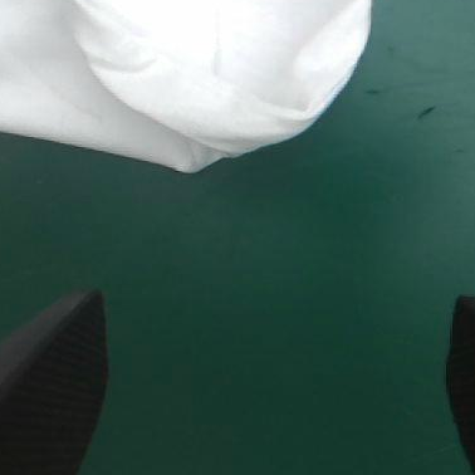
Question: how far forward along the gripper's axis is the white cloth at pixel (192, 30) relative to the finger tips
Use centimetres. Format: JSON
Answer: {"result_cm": 10.1}

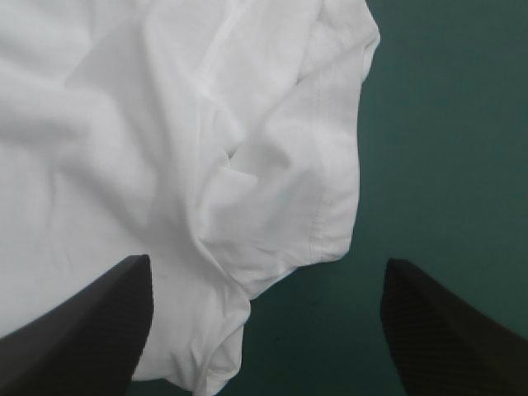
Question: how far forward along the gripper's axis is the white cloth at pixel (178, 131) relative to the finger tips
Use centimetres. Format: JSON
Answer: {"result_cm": 12.3}

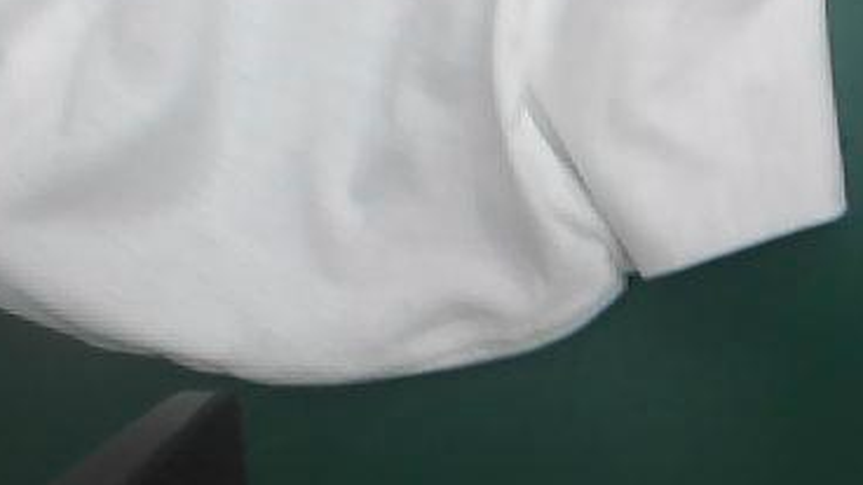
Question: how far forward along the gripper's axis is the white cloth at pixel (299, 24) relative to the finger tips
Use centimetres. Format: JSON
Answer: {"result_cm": 17.1}

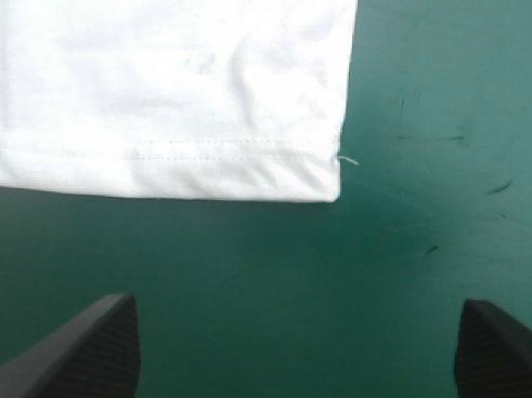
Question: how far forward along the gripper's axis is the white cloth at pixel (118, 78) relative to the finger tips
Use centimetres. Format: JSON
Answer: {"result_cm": 9.0}

